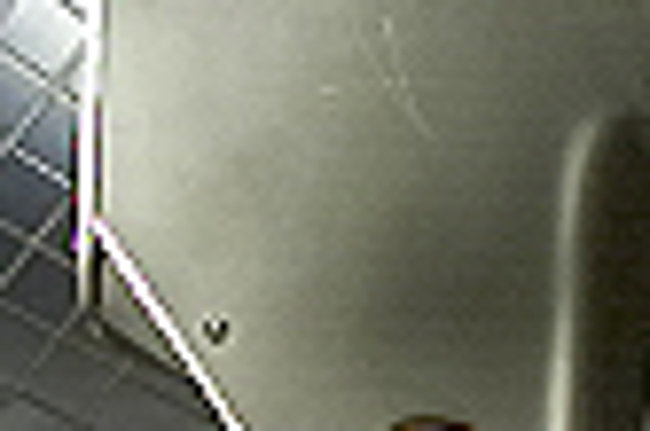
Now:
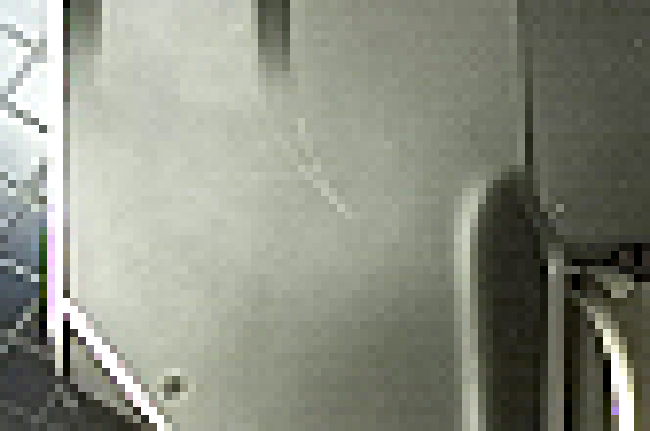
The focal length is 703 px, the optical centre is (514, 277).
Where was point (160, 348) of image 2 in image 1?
[204, 286]
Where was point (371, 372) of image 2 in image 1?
[448, 332]
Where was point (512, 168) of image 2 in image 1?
[633, 108]
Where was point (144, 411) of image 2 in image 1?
[184, 358]
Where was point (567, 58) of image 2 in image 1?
out of view
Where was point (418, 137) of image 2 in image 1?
[526, 54]
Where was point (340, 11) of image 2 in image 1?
out of view
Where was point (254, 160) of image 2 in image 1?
[330, 64]
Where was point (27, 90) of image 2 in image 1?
out of view
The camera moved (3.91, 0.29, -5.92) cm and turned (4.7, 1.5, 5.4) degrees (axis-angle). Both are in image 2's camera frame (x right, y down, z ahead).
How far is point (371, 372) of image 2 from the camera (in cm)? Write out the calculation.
In image 1: (448, 332)
Lens distortion: small
Corrected for the turn = (448, 332) rotated by (-4.7, -1.5, -5.4) degrees = (437, 398)
Parallax in x = 437 - 371 = 66 px
Pixels from centre = 437 - 514 = -77 px
Depth = (focal length * move right - pixels from centre * move ahead) / parallax = (703 * 3.91 - (-77) * (-5.92)) / 66 = (2748.73 - 455.84) / 66 = 2292.89 / 66 = 34.7 cm
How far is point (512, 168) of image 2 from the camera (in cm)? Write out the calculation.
In image 1: (633, 108)
Lens distortion: small
Corrected for the turn = (633, 108) rotated by (-4.7, -1.5, -5.4) degrees = (599, 159)
Parallax in x = 599 - 512 = 87 px
Pixels from centre = 599 - 514 = 85 px
Depth = (focal length * move right - pixels from centre * move ahead) / parallax = (703 * 3.91 - 85 * (-5.92)) / 87 = (2748.73 - (-503.2)) / 87 = 3251.93 / 87 = 37.4 cm
